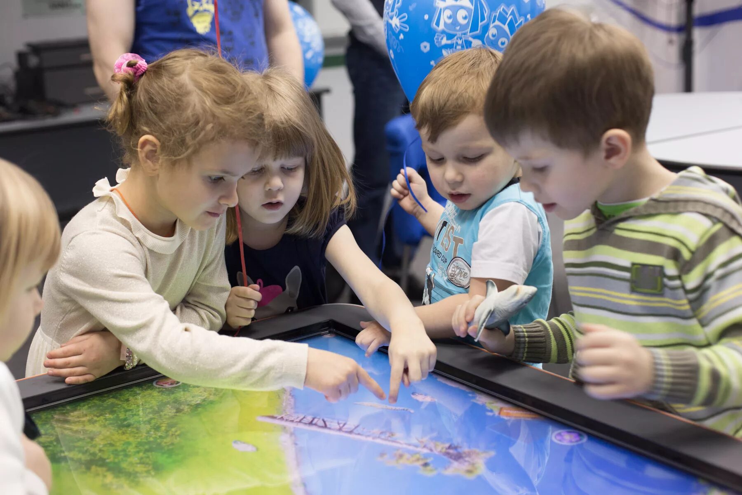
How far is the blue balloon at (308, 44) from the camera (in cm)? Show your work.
Endpoints: (290, 1), (308, 89)
Physical span ≈ 31.9 cm
Span in the image = √((308 - 290)² + (89 - 1)²) = 90 px
Focal length ≈ 740 px
Depth = focal length · physical span / span in the image = 740 · 31.9 / 90 = 262.3 cm
